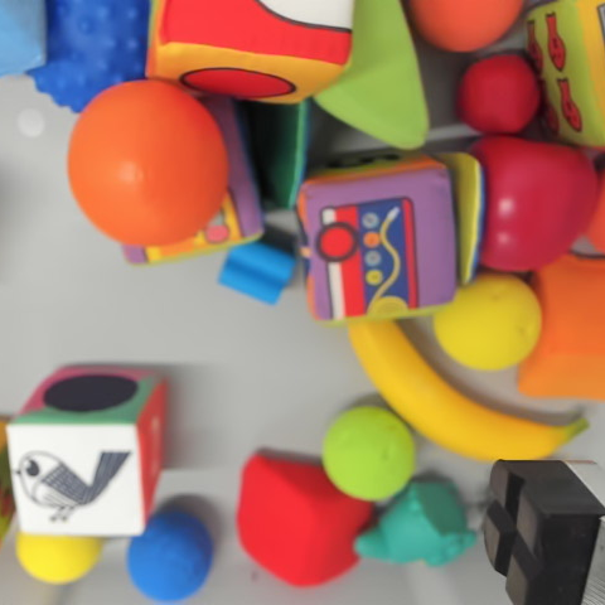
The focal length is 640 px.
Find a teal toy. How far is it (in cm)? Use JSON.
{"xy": [417, 524], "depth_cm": 42.9}
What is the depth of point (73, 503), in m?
0.396
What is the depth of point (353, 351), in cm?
44.4
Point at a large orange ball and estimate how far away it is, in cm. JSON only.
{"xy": [150, 161], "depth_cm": 26.1}
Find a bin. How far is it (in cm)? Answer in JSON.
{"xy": [71, 303], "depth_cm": 44.0}
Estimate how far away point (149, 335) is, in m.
0.445
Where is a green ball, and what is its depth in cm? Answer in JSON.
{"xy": [369, 451], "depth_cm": 41.0}
